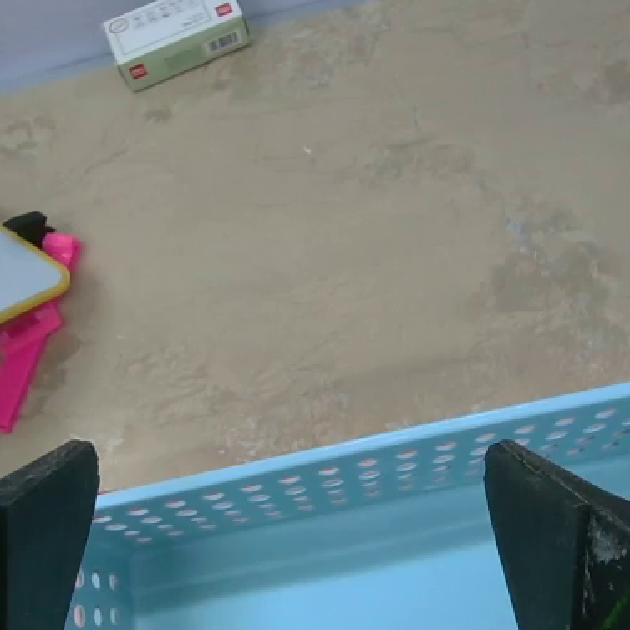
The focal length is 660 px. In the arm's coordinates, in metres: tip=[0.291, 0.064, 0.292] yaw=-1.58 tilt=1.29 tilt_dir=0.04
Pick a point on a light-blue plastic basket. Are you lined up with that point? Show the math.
Light-blue plastic basket: at (293, 615)
Where the gripper would land if lowered straight down: (361, 574)
Gap right in the image ≈ -0.038 m
Gap up in the image ≈ -0.022 m
Image right, in the arm's axes = (cos(yaw), sin(yaw)) = (cos(-1.58), sin(-1.58)) = (-0.009, -1.000)
Image up, in the arm's axes = (-sin(yaw), cos(yaw)) = (1.000, -0.009)
Move = gap right · image right + gap up · image up = -0.038 · (-0.009, -1.000) + (-0.022) · (1.000, -0.009) = (-0.022, 0.038) m
New position = tip + move = (0.291, 0.064) + (-0.022, 0.038) = (0.269, 0.102) m
Length of the move = √((-0.022)² + 0.038²) = 0.044 m
Lined up (within 0.02 m)? 0.044 ≥ 0.02, so no
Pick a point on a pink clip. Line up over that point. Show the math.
Pink clip: at (22, 336)
Where the gripper would land if lowered straight down: (361, 574)
Gap right in the image ≈ -0.243 m
Gap up in the image ≈ 0.175 m
Image right, in the arm's axes = (cos(yaw), sin(yaw)) = (cos(-1.58), sin(-1.58)) = (-0.009, -1.000)
Image up, in the arm's axes = (-sin(yaw), cos(yaw)) = (1.000, -0.009)
Move = gap right · image right + gap up · image up = -0.243 · (-0.009, -1.000) + 0.175 · (1.000, -0.009) = (0.177, 0.241) m
New position = tip + move = (0.291, 0.064) + (0.177, 0.241) = (0.468, 0.305) m
Length of the move = √(0.177² + 0.241²) = 0.299 m
Already lined up (within 0.02 m)? 0.299 ≥ 0.02, so no
